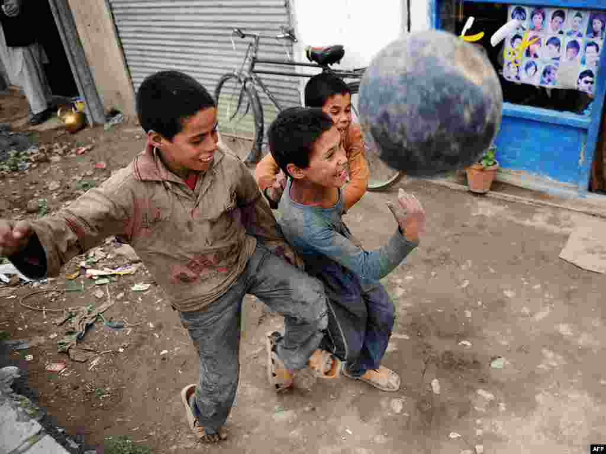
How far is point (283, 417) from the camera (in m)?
2.787
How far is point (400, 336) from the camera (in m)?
3.188
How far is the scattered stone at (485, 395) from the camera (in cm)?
273.0
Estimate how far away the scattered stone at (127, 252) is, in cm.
450.0
